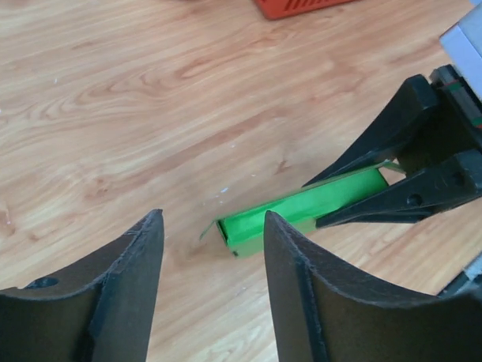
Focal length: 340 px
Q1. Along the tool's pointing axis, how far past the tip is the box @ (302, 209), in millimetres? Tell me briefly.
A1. About 58 millimeters along the axis.

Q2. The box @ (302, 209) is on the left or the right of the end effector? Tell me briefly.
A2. Going by the photo, right.

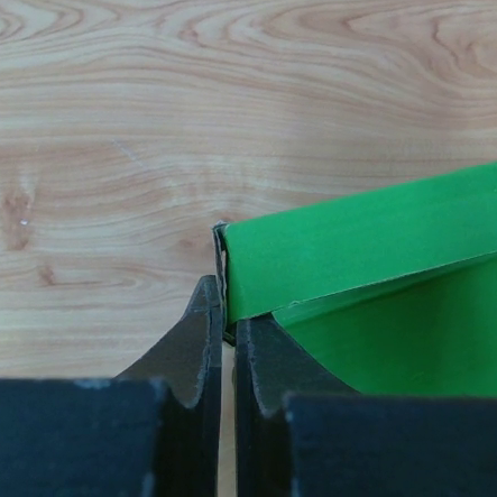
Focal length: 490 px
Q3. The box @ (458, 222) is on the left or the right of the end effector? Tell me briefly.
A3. Going by the photo, right.

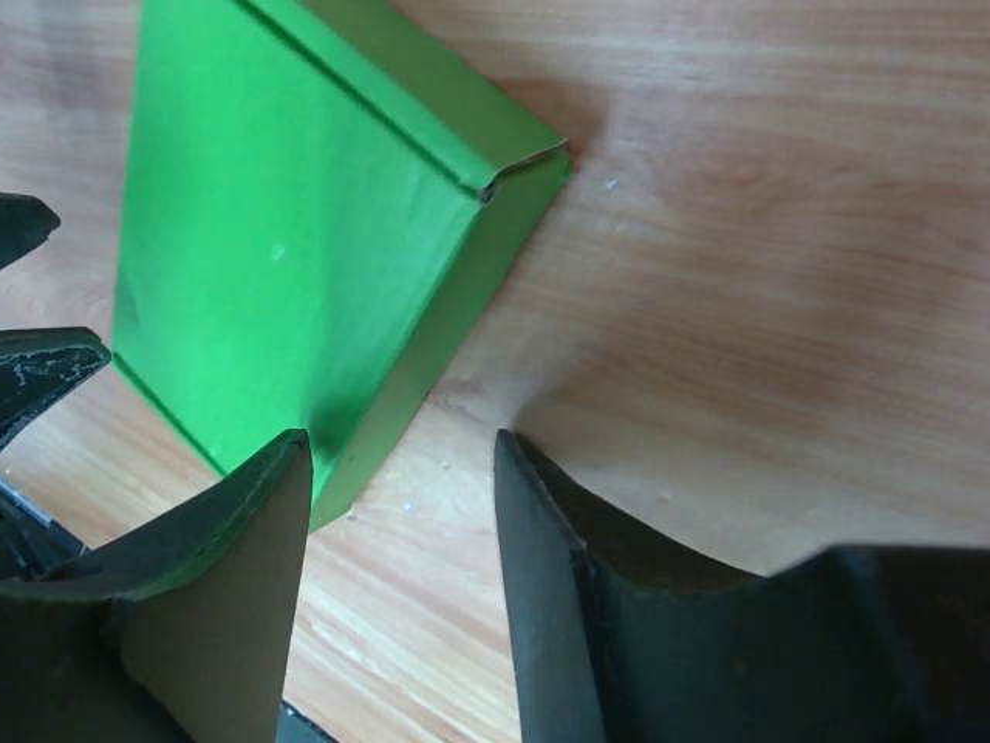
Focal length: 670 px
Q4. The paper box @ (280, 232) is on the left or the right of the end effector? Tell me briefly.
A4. Going by the photo, left.

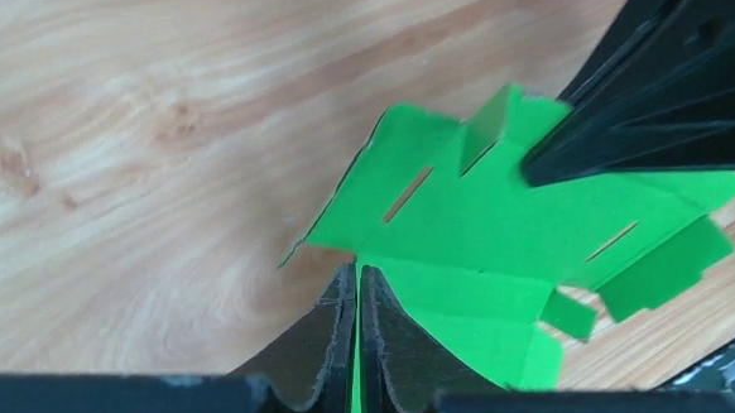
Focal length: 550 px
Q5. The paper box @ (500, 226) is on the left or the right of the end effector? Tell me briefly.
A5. Going by the photo, right.

